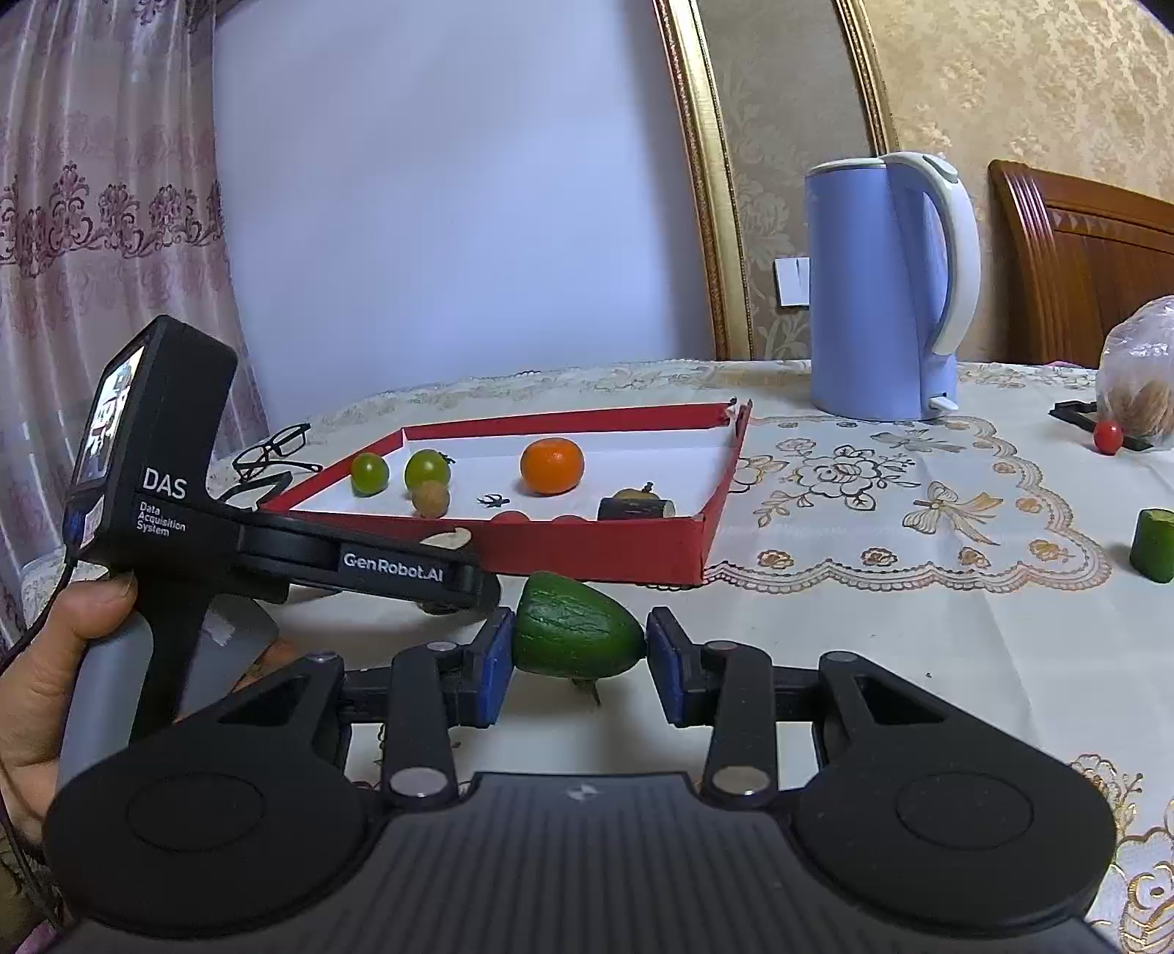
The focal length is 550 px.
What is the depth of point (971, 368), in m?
0.54
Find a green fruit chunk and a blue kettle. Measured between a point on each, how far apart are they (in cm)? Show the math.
Green fruit chunk: at (572, 630), depth ≈ 13.2 cm
Blue kettle: at (894, 299), depth ≈ 38.1 cm
Difference across the image ≈ 32.4 cm
Depth difference = 38.1 - 13.2 = 24.9 cm
Distance = √(difference across the image² + depth difference²) = √(32.4² + 24.9²) = 40.9 cm
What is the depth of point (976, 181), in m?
0.75
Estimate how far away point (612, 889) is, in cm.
4.1
